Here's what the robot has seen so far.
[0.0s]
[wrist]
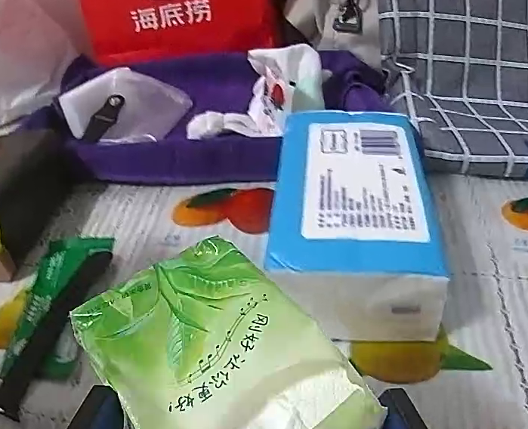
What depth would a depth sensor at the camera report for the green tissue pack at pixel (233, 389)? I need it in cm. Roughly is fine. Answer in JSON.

{"result_cm": 10}

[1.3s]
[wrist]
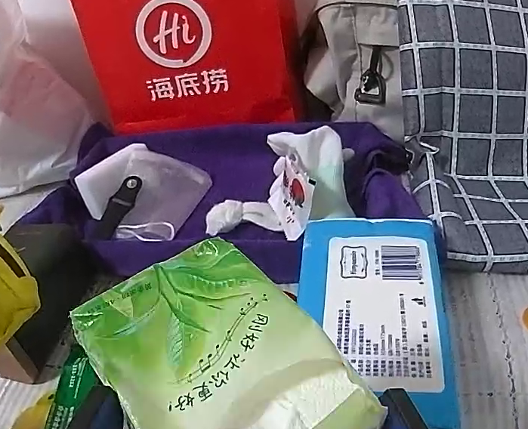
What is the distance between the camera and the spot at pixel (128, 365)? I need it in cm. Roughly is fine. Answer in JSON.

{"result_cm": 11}

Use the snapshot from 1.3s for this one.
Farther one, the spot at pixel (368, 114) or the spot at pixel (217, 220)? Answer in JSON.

{"result": "spot at pixel (368, 114)"}

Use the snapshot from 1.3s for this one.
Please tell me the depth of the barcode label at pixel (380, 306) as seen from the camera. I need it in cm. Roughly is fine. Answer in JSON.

{"result_cm": 25}

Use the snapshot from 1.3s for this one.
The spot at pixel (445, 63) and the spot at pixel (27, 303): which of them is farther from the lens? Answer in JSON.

{"result": "spot at pixel (445, 63)"}

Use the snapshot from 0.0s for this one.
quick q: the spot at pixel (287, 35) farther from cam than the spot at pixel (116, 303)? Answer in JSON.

{"result": true}

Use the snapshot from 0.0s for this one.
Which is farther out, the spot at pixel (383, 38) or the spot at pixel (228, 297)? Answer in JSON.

{"result": "spot at pixel (383, 38)"}

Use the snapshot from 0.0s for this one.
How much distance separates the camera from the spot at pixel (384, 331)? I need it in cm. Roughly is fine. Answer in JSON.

{"result_cm": 24}

